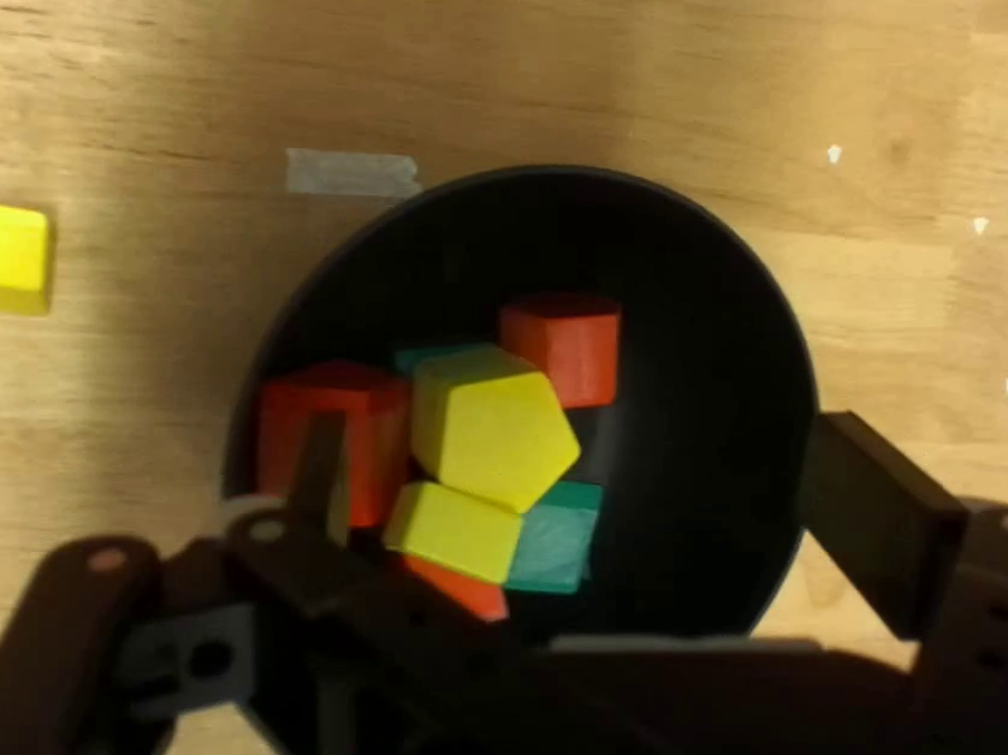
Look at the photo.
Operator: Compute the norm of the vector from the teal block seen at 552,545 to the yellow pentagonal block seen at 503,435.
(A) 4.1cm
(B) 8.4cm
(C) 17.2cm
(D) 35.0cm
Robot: (A)
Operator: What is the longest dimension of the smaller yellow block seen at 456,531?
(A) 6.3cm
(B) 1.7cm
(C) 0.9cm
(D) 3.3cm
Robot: (D)
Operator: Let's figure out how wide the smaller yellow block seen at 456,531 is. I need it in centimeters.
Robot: 1.9cm
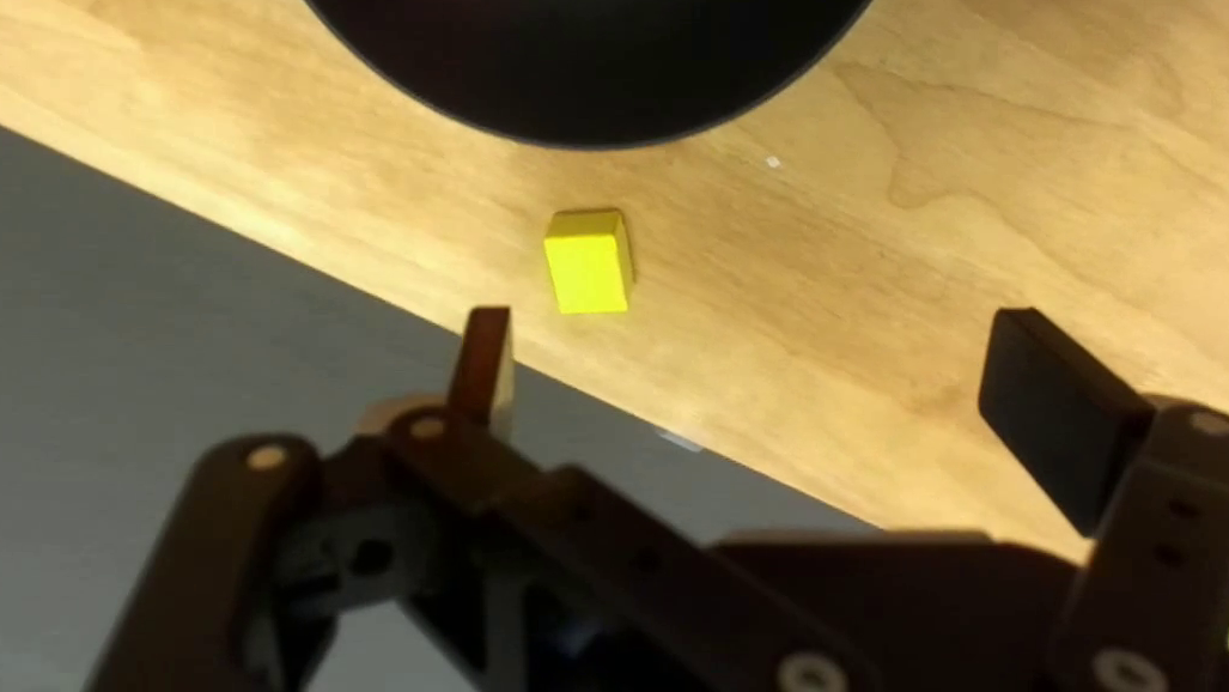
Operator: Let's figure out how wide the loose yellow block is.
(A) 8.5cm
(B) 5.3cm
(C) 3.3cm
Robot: (C)
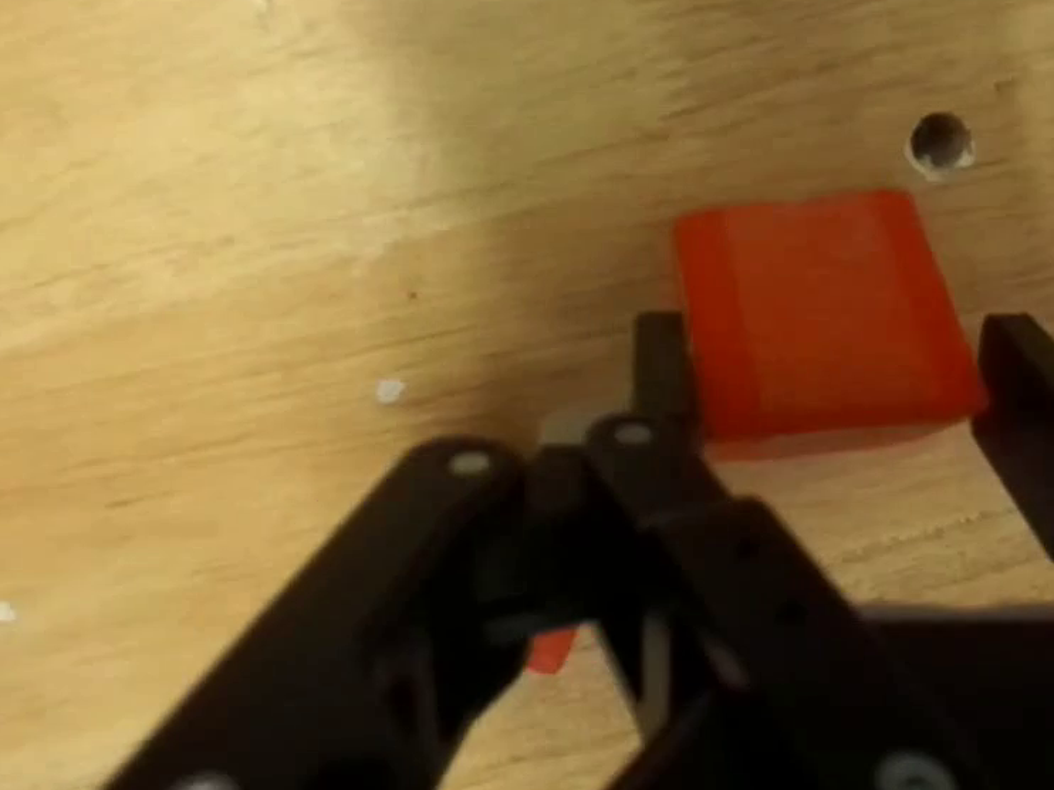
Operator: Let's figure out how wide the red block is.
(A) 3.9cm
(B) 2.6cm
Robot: (A)
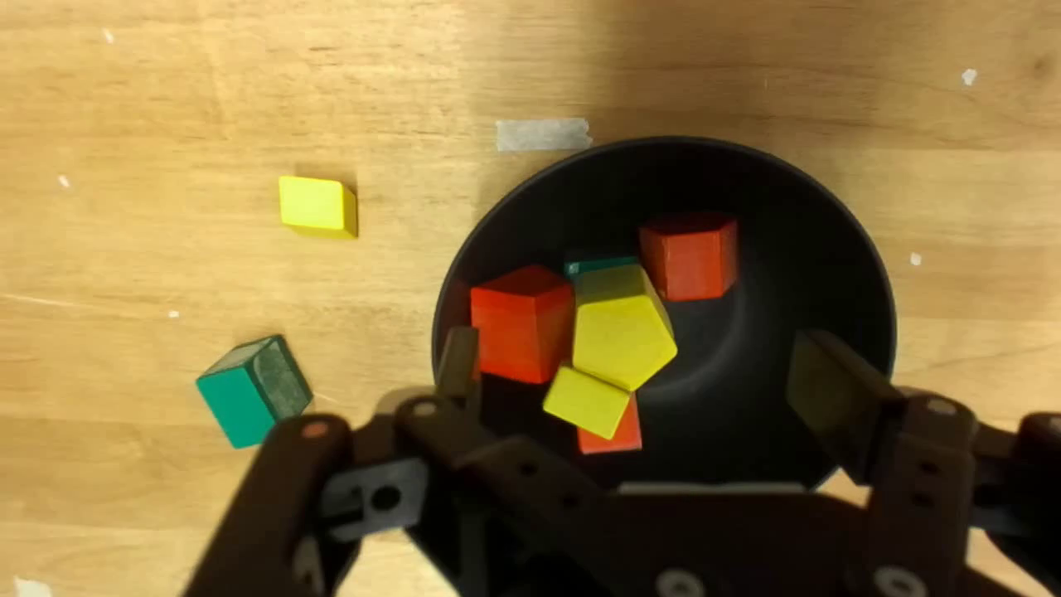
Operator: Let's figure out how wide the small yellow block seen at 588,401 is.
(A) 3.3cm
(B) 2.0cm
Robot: (B)
